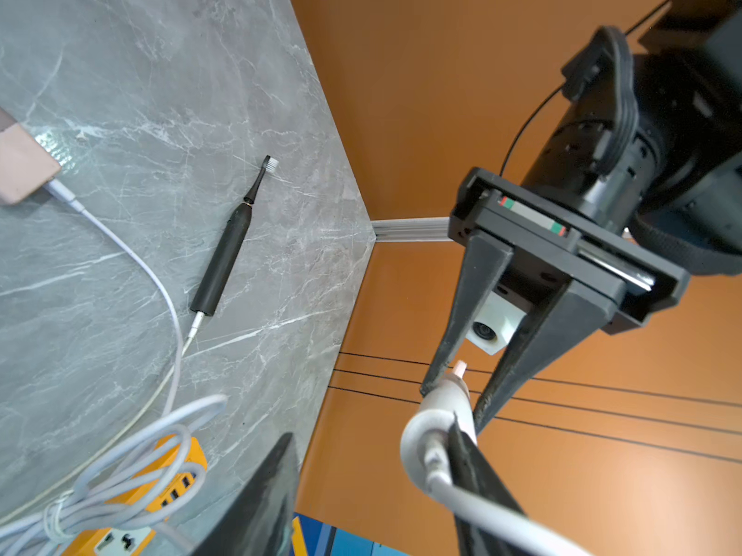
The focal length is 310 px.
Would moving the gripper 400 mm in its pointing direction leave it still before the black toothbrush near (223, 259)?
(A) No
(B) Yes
A
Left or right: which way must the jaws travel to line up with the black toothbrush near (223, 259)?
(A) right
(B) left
B
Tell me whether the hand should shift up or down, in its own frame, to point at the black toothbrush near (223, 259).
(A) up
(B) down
B
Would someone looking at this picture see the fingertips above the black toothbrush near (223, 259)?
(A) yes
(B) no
B
